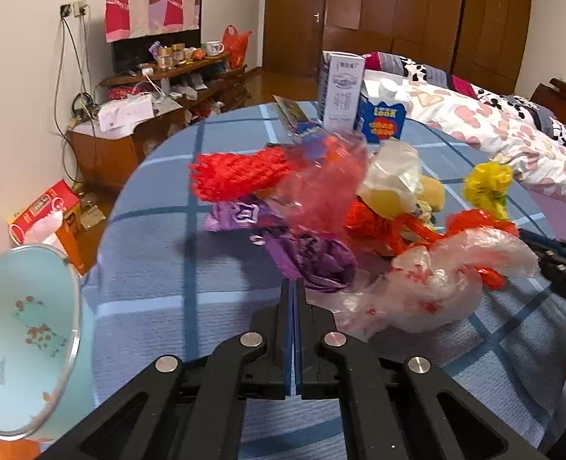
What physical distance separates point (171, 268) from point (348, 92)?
34.3cm

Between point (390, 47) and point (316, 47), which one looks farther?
point (316, 47)

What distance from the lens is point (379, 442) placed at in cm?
4.0

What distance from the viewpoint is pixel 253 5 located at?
2.715 meters

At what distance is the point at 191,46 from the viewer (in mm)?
1547

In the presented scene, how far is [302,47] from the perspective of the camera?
3203 mm

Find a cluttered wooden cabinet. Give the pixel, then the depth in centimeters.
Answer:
(110, 153), 101.2 centimeters

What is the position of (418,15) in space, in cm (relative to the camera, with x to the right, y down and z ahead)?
(156.7, -249.9, 210.4)

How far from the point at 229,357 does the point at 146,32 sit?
1.684 m

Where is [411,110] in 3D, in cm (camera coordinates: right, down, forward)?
(41.7, -38.5, 74.1)

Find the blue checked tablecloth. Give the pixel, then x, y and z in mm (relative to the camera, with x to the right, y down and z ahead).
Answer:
[168, 265], at (-88, 28, 195)

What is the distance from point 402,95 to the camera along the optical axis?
34.8 cm

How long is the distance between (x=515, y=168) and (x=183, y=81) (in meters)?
1.685

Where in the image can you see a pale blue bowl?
(16, 339)

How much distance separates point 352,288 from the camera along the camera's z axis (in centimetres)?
14.9

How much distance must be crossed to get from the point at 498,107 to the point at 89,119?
2.388 m

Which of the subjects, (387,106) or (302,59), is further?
(302,59)

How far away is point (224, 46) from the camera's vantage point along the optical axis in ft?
4.953

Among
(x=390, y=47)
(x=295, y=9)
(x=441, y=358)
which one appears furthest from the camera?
(x=295, y=9)

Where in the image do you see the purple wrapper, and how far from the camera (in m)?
[317,260], 0.149 m

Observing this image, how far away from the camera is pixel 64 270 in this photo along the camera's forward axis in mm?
193
